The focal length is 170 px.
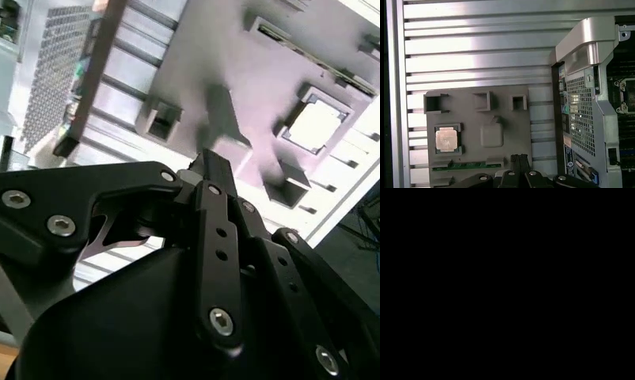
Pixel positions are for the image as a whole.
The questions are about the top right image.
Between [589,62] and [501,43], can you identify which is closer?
[589,62]

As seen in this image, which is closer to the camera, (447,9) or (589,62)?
(589,62)

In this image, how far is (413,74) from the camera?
36.8 cm

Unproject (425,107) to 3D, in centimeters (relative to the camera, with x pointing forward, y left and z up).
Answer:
(31.8, 15.8, -2.6)

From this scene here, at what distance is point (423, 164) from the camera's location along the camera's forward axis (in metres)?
0.358

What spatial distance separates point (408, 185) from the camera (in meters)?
0.355

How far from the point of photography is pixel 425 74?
1.206 feet

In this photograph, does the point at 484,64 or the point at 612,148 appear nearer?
the point at 612,148

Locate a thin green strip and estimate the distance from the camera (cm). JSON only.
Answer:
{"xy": [471, 164], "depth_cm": 34.0}

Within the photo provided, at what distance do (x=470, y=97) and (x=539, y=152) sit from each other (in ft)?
0.619

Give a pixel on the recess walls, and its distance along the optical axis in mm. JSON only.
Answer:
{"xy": [461, 127], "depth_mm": 349}

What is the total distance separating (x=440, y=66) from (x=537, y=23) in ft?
0.762

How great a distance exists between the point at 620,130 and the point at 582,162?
13.3 centimetres

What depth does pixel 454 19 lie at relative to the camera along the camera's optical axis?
370 mm

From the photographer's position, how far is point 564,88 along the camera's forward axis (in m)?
0.328

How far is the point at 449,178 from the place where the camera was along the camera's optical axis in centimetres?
34.6

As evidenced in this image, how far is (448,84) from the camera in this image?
1.200 feet

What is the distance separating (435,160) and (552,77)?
299 millimetres

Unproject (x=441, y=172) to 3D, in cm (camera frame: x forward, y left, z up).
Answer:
(35.0, 14.3, -16.5)
